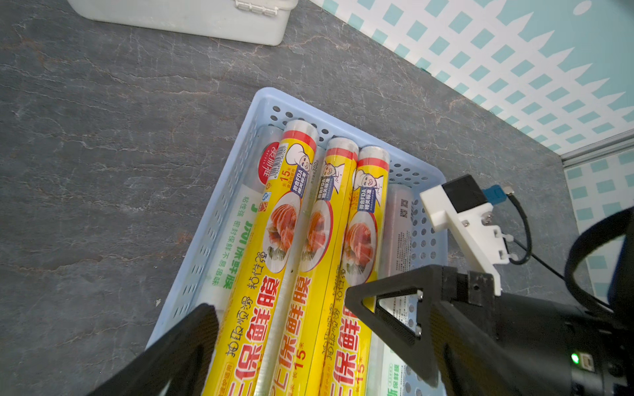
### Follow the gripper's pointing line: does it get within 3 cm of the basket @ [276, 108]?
No

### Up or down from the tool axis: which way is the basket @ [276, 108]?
Up

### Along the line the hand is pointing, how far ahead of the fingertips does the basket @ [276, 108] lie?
0.195 m

